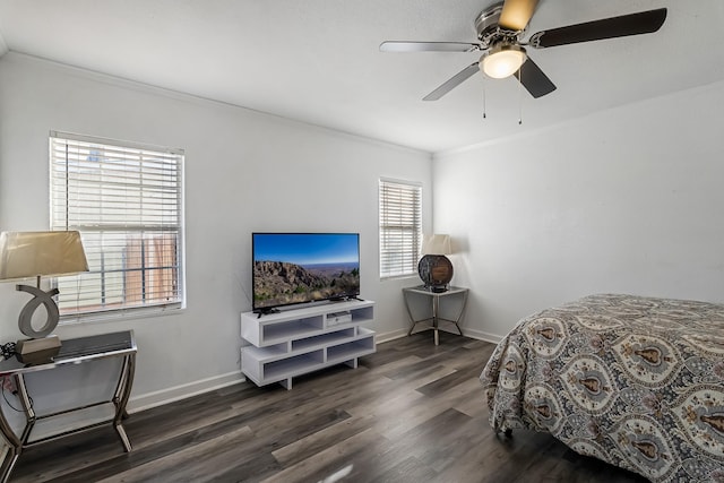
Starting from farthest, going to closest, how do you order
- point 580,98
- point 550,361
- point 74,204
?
point 580,98 > point 74,204 > point 550,361

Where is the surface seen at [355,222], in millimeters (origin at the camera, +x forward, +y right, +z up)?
(3980, -74, 230)

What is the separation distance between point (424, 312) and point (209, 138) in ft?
11.3

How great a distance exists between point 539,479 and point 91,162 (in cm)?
353

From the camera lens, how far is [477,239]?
4.37 m

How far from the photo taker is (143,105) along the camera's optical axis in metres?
2.60

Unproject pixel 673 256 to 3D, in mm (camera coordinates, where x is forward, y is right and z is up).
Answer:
(2889, 2701, -127)

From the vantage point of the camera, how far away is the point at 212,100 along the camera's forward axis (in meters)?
2.89

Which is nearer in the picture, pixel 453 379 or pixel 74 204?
pixel 74 204

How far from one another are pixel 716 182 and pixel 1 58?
17.2 ft

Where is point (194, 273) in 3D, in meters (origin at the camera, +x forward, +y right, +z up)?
(2.82, -1.42, -0.27)

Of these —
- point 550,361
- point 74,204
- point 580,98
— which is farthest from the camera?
point 580,98

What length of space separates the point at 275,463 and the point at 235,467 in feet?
0.73

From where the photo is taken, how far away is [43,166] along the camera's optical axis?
2246 mm

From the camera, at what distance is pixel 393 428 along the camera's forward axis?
2.31 m

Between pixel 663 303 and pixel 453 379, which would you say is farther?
pixel 453 379

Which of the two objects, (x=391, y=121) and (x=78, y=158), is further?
(x=391, y=121)

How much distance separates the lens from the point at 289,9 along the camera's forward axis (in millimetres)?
1773

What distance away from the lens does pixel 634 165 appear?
309 cm

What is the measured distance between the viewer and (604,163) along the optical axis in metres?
3.27

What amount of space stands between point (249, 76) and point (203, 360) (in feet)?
7.69

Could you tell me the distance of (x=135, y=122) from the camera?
256cm

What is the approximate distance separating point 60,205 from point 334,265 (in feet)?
7.29
